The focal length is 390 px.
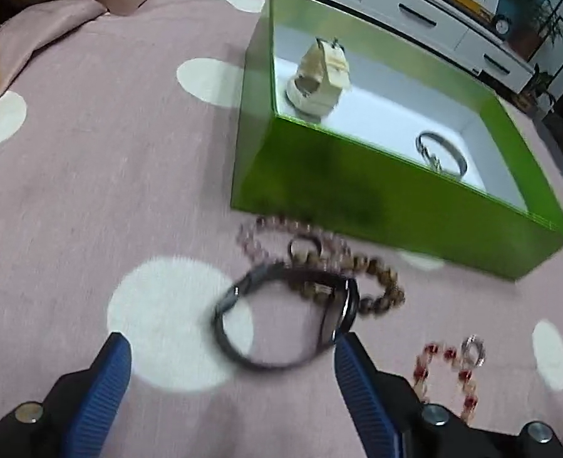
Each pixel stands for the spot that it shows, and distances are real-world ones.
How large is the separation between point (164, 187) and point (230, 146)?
62mm

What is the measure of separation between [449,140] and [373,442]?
0.394m

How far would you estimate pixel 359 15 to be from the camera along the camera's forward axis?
1.722 m

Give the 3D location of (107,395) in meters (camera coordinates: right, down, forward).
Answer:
(-0.046, 0.045, 0.089)

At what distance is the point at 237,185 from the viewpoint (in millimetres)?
221

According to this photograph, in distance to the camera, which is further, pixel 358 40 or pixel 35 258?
pixel 358 40

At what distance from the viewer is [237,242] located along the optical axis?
217 millimetres

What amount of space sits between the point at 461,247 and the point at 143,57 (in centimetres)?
29.2

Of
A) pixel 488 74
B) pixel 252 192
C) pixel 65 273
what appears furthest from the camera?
pixel 488 74

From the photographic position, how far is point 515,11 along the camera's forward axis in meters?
1.802

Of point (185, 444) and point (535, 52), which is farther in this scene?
point (535, 52)

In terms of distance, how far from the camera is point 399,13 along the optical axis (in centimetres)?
166.5

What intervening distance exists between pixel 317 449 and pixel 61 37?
0.359 meters

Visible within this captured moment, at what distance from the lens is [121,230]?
19.2cm

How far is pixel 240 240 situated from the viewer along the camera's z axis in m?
0.219

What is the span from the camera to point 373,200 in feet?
0.729

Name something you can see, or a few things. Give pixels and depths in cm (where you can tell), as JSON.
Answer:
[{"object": "open green box", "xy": [357, 192], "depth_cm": 21.6}, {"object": "black watch", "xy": [288, 317], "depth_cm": 20.2}, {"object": "brown bead bracelet", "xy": [369, 289]}, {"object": "silver bangle", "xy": [441, 152]}, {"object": "red bead bracelet", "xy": [450, 374]}, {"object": "cream watch", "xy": [318, 83], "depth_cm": 29.2}]

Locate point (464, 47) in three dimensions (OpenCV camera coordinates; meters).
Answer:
(1.039, -0.989, 1.791)
